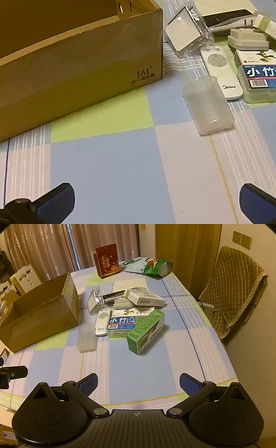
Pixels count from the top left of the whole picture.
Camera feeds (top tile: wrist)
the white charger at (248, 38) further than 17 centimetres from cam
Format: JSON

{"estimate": true}

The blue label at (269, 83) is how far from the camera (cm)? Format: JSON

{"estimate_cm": 32.9}

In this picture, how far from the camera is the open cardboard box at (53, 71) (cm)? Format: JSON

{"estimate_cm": 29.0}

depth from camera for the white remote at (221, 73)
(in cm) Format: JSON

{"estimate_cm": 36.7}

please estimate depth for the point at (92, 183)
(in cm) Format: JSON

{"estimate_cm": 29.7}

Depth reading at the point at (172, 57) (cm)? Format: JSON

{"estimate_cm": 41.3}

